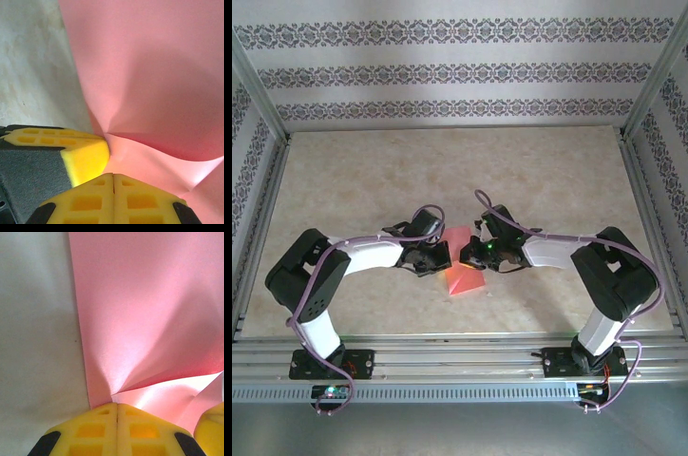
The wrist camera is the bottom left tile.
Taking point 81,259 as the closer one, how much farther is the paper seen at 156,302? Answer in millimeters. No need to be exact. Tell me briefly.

Depth difference is 21 millimetres.

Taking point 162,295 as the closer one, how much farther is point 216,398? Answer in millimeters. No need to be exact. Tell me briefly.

Depth difference is 58 millimetres.

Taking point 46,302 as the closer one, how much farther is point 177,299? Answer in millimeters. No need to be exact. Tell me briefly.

Depth difference is 28 millimetres.

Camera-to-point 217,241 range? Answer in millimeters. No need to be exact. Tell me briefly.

Estimated at 90 millimetres.

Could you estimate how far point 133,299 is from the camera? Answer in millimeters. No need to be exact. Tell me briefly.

78 millimetres or so.

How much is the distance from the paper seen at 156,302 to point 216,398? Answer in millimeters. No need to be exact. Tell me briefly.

Straight line: 106 millimetres.

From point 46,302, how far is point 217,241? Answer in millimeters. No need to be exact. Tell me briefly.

~88 millimetres

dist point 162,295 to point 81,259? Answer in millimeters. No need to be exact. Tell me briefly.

Straight line: 40 millimetres.

